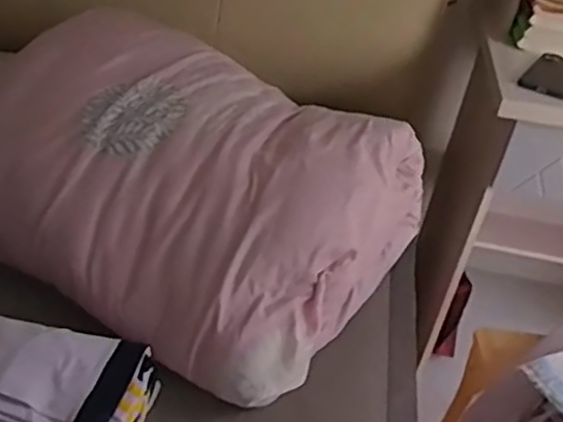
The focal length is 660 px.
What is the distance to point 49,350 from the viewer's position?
29.69 inches

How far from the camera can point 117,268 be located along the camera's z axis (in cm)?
84.6

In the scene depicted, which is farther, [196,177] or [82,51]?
[82,51]

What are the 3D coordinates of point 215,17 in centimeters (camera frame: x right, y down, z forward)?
(-15.7, -45.6, 154.3)

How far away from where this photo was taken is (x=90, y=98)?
95.2cm

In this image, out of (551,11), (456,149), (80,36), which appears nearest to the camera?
(80,36)

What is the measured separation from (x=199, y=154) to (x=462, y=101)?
0.910 metres

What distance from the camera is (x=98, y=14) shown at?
3.776 feet

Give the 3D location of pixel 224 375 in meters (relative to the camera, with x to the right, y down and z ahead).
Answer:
(-0.069, 0.199, 0.789)

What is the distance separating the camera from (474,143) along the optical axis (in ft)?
5.426

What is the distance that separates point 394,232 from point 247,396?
15.84 inches

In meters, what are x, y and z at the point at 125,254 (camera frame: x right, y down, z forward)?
(-0.206, 0.057, 0.853)

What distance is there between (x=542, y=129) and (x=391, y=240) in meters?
0.304

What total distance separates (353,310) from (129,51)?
544 millimetres

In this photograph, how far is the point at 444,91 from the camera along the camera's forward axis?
1564 millimetres

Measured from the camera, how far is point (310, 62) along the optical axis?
156.2 centimetres

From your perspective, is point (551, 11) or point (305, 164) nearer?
point (305, 164)

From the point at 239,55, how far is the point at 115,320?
3.018 ft

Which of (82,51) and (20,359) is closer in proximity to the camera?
(20,359)

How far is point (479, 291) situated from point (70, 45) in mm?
1280

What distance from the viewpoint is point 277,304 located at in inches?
31.94

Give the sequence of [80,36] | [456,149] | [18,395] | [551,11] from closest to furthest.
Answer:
[18,395], [80,36], [551,11], [456,149]

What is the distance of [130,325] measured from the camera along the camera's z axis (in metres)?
0.826
